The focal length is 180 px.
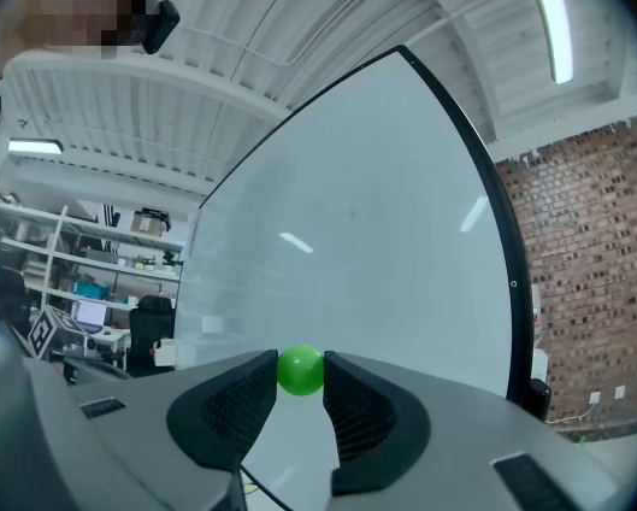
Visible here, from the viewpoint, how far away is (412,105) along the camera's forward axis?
21.5 cm

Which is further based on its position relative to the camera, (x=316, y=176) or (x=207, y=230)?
(x=207, y=230)

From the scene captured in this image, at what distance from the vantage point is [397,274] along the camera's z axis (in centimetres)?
18.8

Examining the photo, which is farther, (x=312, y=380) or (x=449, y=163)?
(x=449, y=163)

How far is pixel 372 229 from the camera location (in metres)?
0.219

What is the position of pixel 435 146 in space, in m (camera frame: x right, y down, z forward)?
(0.146, -0.133, 0.187)

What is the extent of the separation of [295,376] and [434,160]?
25.4 cm

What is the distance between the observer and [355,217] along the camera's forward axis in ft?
0.781

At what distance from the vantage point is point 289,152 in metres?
0.389

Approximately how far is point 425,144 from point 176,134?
2.457 metres

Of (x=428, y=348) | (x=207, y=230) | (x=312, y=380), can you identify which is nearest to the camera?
(x=312, y=380)

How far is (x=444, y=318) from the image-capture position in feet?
0.488

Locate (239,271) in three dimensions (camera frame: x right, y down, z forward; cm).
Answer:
(-18.6, 3.8, 40.0)

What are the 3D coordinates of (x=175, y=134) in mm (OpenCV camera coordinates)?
(-1574, -1378, 1461)

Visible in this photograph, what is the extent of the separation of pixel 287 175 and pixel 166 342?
92.9 centimetres

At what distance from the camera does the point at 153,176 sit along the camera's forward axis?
1884 millimetres

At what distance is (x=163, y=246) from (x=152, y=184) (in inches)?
47.50

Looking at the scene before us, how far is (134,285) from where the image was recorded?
203.1 centimetres

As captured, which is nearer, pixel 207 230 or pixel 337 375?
pixel 337 375

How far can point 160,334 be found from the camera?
4.304 feet

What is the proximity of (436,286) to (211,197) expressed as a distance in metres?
0.916

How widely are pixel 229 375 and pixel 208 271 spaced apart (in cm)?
57.5

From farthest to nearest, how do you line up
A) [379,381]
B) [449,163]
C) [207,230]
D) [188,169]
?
1. [188,169]
2. [207,230]
3. [449,163]
4. [379,381]
